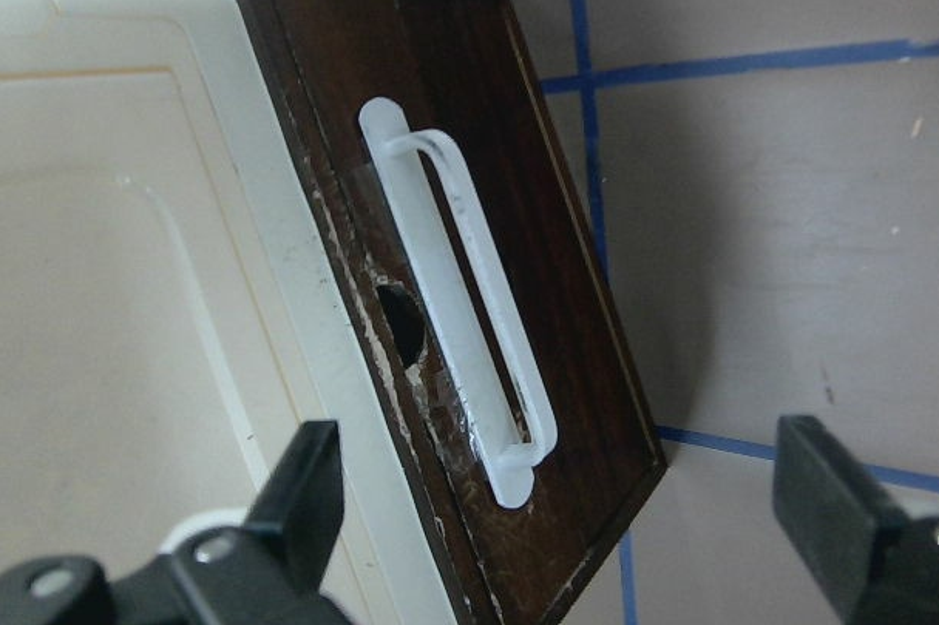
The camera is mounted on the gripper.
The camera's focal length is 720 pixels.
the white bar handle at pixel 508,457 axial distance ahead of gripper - 16.4 cm
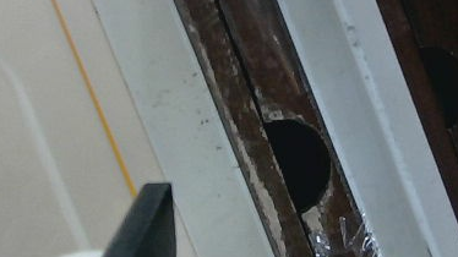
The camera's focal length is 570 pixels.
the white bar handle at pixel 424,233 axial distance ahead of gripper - 4.4 cm
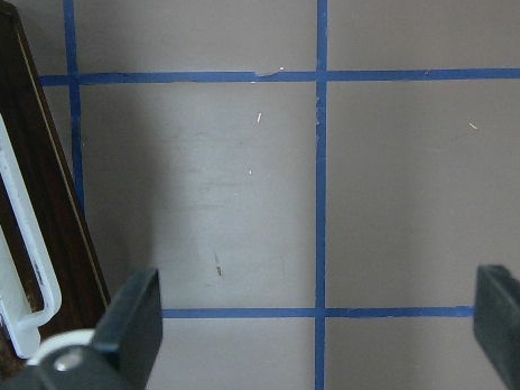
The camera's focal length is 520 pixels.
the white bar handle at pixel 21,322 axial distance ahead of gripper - 17.2 cm
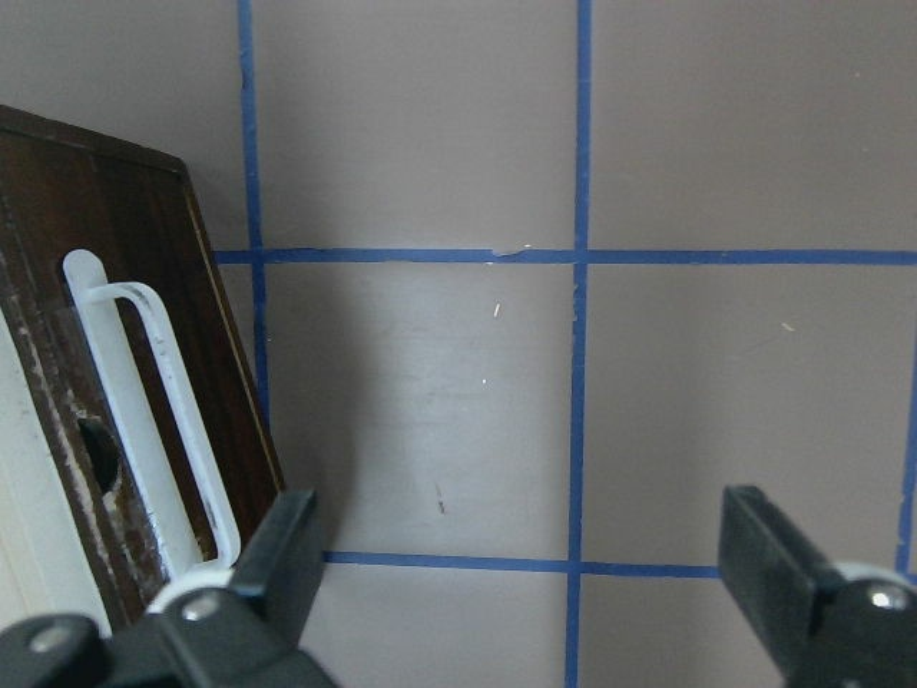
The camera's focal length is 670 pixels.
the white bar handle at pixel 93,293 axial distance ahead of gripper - 18.1 cm
